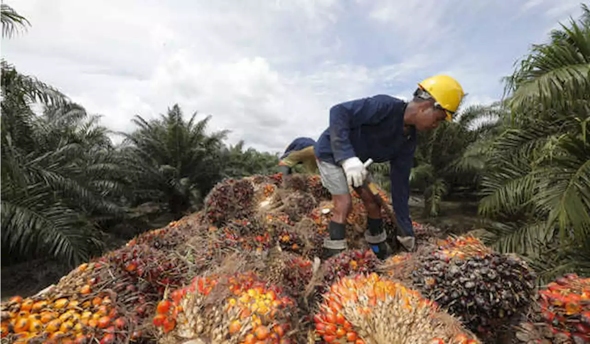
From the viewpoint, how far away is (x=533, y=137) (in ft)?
17.1

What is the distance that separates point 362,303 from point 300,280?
73cm

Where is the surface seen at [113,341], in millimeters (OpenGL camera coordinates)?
(-723, -675, -1370)

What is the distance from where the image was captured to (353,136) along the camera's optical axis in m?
3.07

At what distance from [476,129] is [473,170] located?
5.46ft

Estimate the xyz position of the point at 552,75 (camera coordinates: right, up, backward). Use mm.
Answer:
(2902, 1082, -3869)

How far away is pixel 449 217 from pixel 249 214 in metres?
11.0

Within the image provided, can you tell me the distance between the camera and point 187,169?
40.4ft

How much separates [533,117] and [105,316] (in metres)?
5.65

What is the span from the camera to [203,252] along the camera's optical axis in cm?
258

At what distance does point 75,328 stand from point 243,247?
156 cm

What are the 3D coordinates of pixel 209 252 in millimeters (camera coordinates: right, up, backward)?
(-633, -595, -2545)

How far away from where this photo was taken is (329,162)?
3105 mm

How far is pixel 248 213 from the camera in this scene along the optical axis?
4133 mm

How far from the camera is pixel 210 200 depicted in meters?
4.12

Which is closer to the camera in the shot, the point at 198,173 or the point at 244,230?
the point at 244,230

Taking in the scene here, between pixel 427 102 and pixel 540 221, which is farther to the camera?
pixel 540 221

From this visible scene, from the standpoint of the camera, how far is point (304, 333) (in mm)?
1632

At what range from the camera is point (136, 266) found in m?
1.75

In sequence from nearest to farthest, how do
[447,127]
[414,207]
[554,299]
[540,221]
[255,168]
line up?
[554,299] < [540,221] < [447,127] < [414,207] < [255,168]

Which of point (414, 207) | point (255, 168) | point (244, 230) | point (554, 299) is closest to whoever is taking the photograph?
point (554, 299)

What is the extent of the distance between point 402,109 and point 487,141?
26.8 ft
